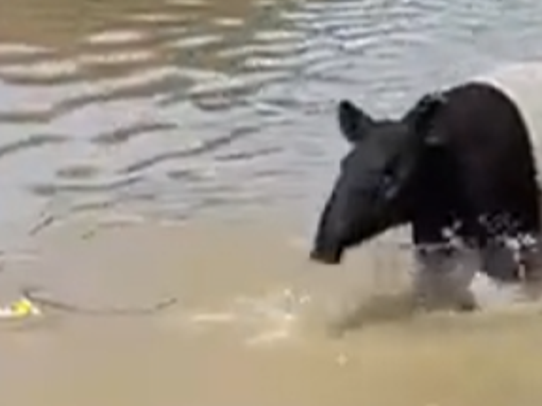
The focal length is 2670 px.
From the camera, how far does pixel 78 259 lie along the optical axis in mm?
10984

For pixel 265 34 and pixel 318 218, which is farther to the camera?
pixel 265 34

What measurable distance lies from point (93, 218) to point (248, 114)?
11.9 ft

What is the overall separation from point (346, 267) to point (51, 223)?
71.0 inches

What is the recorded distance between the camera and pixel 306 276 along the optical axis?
10.6 meters

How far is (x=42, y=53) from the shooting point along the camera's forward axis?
18.4 meters

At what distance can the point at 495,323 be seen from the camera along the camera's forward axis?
9793 mm

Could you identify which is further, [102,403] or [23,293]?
[23,293]

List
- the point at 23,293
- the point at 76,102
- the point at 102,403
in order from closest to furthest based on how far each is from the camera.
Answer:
1. the point at 102,403
2. the point at 23,293
3. the point at 76,102

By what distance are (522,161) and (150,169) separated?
3.81 m

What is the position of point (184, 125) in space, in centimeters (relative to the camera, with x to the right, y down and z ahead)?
(-48, -43, 1491)

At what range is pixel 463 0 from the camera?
77.7ft

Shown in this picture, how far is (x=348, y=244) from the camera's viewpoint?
31.4 ft

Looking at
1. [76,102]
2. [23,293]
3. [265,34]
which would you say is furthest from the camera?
[265,34]

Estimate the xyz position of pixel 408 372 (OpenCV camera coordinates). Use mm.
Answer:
(467, 576, 9046)

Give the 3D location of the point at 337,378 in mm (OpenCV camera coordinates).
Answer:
(221, 588, 8944)

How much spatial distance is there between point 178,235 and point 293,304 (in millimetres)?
1552

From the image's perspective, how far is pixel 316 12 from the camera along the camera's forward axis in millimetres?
22323

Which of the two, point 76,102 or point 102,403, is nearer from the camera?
point 102,403

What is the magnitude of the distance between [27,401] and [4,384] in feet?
0.78

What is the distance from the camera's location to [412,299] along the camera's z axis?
1001 cm

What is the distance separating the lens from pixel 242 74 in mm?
17528

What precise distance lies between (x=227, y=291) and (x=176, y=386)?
5.23 ft
